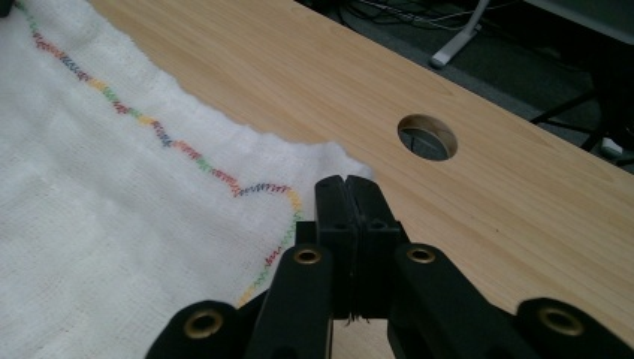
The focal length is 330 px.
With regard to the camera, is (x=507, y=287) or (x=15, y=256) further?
(x=507, y=287)

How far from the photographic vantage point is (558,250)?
21.5 centimetres

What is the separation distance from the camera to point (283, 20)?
12.82 inches

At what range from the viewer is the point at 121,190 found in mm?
191

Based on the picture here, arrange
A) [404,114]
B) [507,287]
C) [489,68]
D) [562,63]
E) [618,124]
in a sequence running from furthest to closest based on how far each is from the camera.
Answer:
[562,63]
[489,68]
[618,124]
[404,114]
[507,287]

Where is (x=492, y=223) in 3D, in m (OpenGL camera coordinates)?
(0.120, -0.030, -0.220)

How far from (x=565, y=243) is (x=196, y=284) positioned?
0.781ft

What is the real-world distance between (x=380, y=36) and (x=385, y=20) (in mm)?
169

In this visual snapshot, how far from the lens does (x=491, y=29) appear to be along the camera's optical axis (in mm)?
1769

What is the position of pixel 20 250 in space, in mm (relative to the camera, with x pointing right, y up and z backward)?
(-150, -36, -163)

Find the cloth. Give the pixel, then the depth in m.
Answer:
[96,202], 0.185 m

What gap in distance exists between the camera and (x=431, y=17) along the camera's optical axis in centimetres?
176.7

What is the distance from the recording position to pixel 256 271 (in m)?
0.170

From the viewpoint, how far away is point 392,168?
0.235 m

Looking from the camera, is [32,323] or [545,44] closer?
[32,323]

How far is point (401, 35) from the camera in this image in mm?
1639

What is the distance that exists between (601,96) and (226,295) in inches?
42.66

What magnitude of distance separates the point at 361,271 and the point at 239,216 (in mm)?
122
